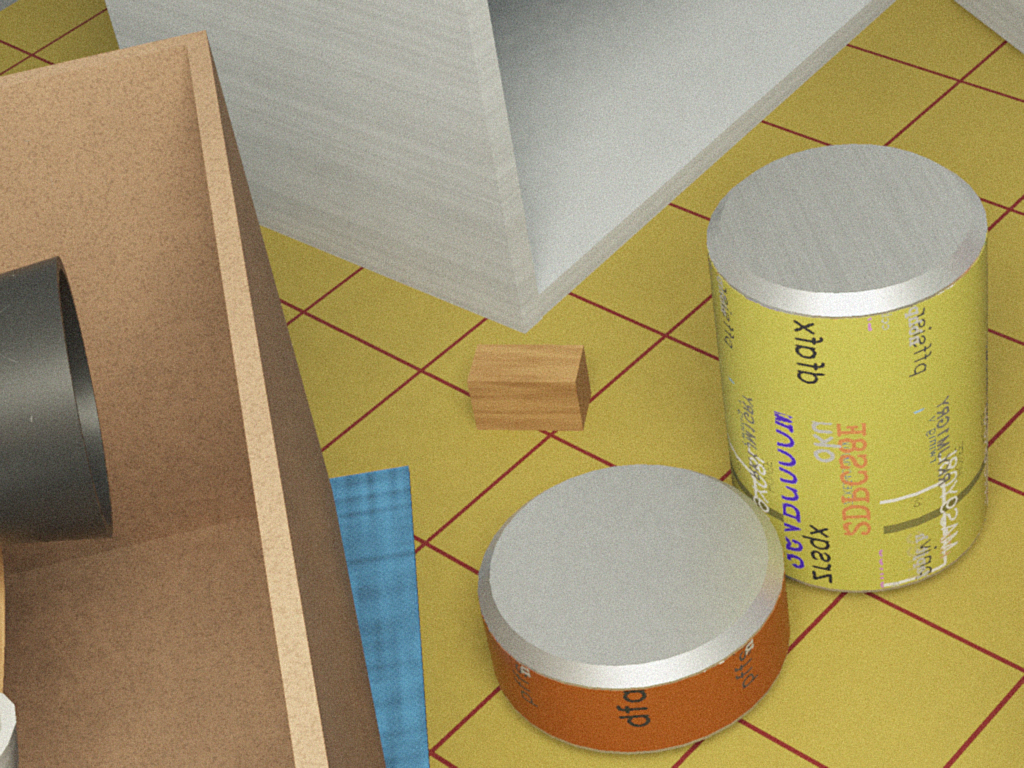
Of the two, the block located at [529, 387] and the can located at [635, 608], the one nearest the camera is the can.
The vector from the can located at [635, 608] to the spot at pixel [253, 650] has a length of 121 millimeters.
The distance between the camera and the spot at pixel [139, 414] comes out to 635 millimeters.
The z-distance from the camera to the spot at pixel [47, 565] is 665 millimeters.
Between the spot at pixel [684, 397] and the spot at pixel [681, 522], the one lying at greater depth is the spot at pixel [684, 397].
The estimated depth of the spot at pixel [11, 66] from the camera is 913 millimeters.
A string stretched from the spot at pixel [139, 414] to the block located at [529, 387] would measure 123 millimeters.
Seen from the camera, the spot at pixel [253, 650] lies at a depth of 625 millimeters.
